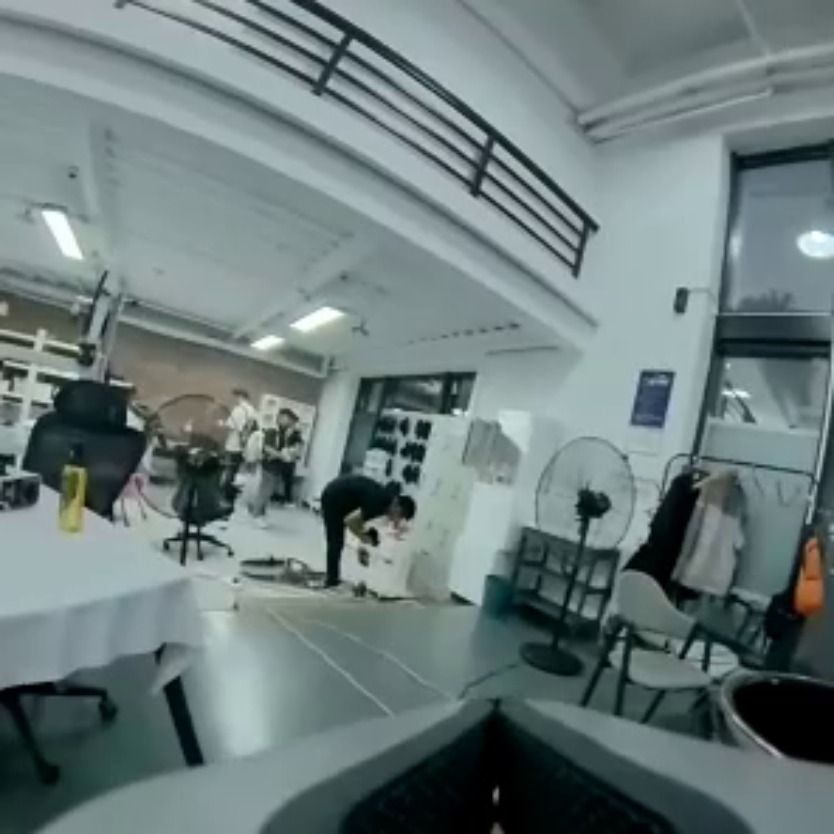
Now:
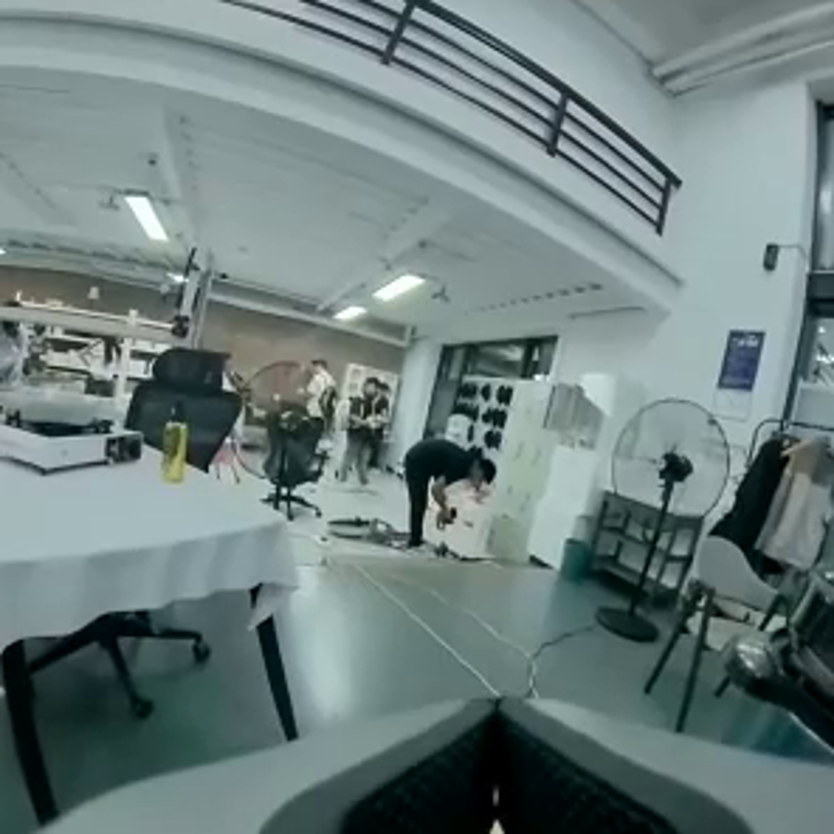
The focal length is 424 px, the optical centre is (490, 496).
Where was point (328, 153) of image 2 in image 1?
[252, 180]
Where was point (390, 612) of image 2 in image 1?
[306, 658]
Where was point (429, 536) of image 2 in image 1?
[347, 575]
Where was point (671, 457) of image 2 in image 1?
[586, 493]
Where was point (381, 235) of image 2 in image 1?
[302, 265]
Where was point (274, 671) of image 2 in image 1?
[185, 734]
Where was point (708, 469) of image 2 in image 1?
[624, 503]
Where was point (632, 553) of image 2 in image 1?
[552, 587]
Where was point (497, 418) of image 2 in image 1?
[415, 453]
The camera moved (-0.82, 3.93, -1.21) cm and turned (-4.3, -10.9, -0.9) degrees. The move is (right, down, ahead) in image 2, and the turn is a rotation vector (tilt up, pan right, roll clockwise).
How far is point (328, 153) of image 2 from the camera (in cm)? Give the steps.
In image 1: (252, 180)
Lens distortion: too large to triangulate
Depth by eye ≈ 192.2 cm
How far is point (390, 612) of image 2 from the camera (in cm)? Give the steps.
In image 1: (306, 658)
Lens distortion: too large to triangulate
Depth by eye ≈ 211.5 cm
